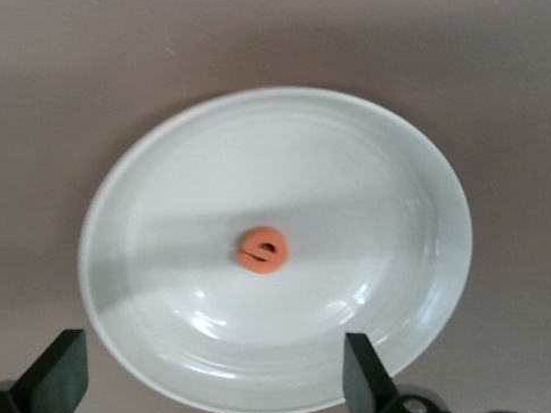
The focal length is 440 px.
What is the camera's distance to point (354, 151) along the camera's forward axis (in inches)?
8.64

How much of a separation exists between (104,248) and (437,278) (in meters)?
0.177

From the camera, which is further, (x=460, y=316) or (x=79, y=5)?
(x=460, y=316)

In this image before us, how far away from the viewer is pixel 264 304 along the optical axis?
0.259 m

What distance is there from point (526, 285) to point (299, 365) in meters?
0.147

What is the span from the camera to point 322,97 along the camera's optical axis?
0.627ft

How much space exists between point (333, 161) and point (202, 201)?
0.069 meters

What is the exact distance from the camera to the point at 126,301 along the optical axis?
0.235 metres

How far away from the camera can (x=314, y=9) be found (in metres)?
0.194

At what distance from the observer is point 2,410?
0.338 ft

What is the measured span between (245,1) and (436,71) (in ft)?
0.318

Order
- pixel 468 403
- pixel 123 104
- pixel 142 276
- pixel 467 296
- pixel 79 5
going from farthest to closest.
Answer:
pixel 468 403
pixel 467 296
pixel 142 276
pixel 123 104
pixel 79 5

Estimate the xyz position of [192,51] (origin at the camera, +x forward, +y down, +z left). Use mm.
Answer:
(195, -70, 38)

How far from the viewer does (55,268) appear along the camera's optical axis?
23.7cm

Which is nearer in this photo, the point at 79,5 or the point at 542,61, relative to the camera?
the point at 79,5

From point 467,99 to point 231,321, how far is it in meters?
0.175

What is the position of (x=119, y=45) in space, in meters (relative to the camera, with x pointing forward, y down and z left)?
(0.190, -0.072, 0.070)

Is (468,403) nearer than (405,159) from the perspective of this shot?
No

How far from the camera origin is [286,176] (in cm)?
22.4

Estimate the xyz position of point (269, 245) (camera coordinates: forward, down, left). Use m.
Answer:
(0.239, 0.021, 0.003)

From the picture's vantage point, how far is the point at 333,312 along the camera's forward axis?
0.268 m

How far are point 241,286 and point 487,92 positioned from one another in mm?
164

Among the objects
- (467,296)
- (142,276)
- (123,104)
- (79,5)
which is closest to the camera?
(79,5)
